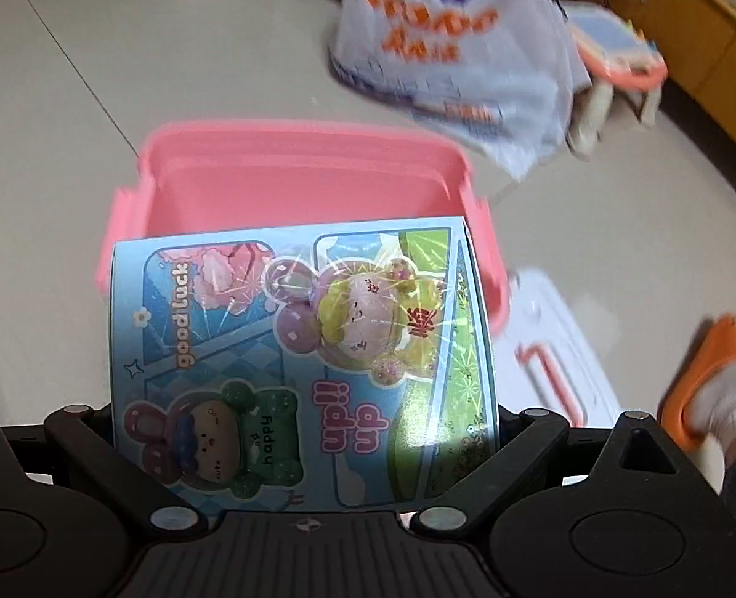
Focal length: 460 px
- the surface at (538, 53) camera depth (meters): 0.525
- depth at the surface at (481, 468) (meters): 0.079
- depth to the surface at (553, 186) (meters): 0.629
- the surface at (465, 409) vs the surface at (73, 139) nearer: surface at (465, 409)
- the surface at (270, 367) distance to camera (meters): 0.106
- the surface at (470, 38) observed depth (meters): 0.500
